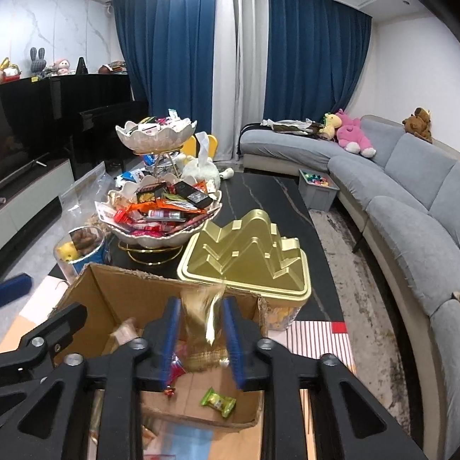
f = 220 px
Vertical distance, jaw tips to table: 23 centimeters
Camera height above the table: 34 centimeters
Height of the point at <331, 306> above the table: 0 centimeters
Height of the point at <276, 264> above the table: 14 centimeters
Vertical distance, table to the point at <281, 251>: 15 centimeters
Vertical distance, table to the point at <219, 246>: 14 centimeters
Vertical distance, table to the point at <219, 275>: 11 centimeters
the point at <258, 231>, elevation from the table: 18 centimeters
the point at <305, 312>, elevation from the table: 0 centimeters
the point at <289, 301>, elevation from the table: 9 centimeters
